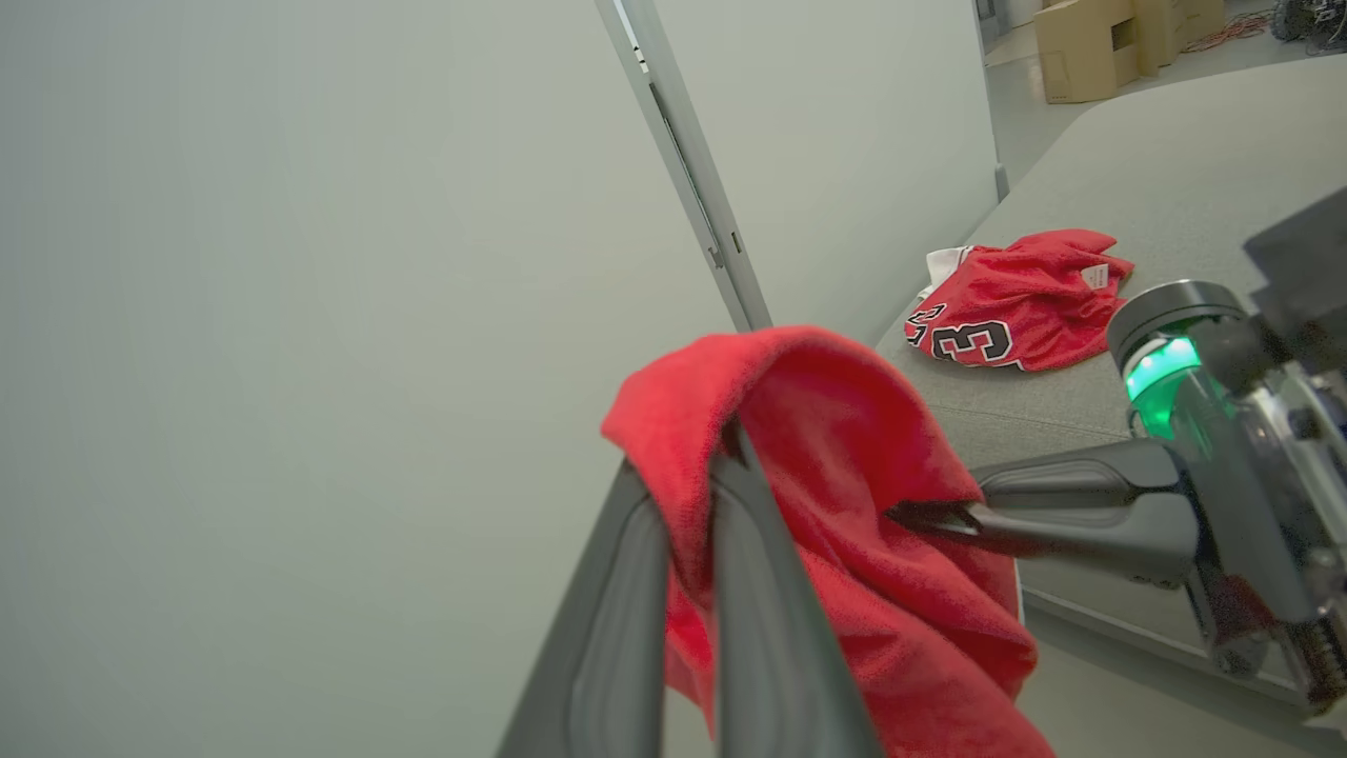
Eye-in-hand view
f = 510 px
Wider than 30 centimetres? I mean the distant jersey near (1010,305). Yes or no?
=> no
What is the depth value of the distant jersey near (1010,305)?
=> 49.8 centimetres
